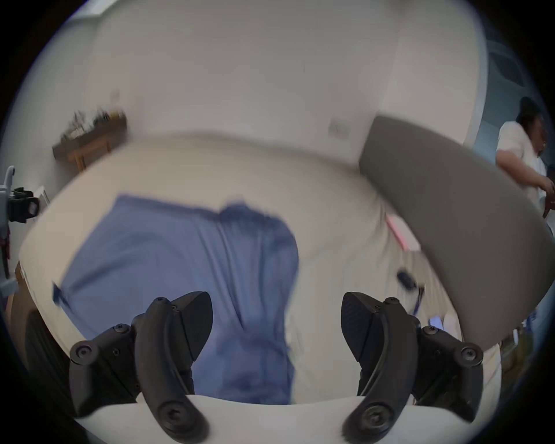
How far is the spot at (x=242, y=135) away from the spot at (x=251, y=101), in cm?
The distance is about 28.8 cm.
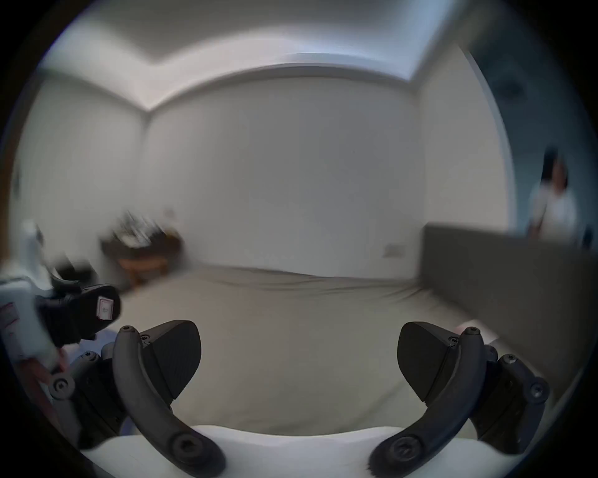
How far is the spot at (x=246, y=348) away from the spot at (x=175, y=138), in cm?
The distance is about 207.4 cm.
